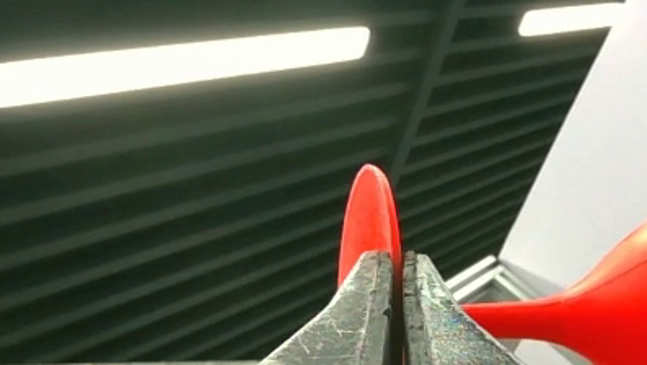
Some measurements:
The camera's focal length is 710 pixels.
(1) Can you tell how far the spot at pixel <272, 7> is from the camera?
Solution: 201 cm
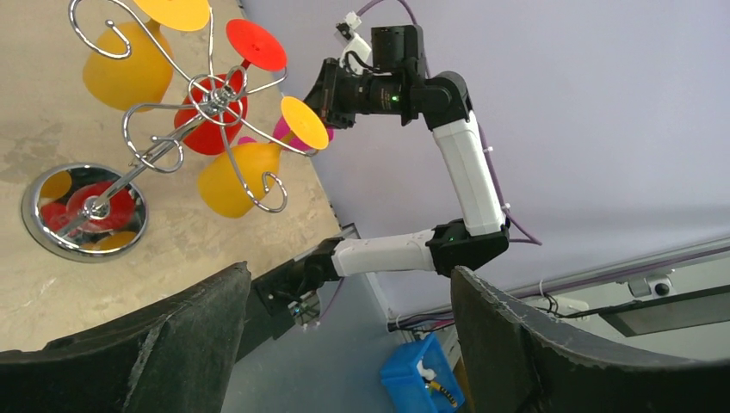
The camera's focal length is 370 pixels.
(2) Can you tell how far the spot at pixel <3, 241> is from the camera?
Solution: 44 cm
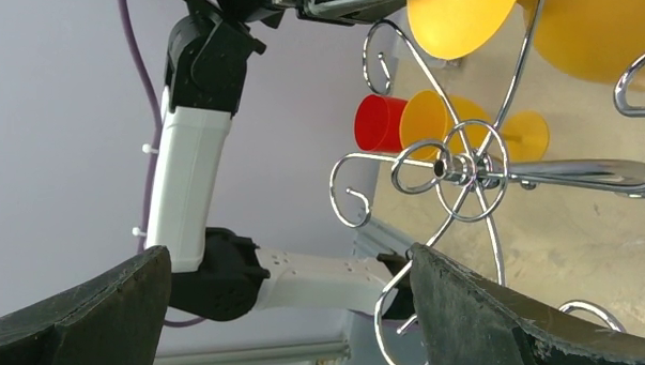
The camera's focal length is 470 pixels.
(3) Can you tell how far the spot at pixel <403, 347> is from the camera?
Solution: 83 cm
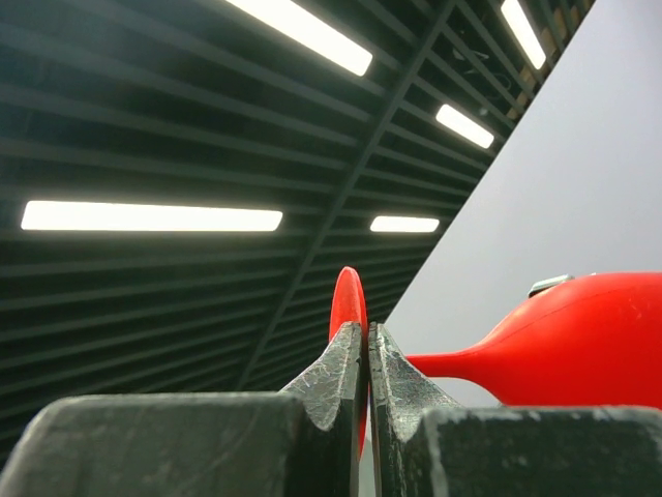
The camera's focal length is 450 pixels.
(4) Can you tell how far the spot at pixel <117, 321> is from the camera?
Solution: 206 cm
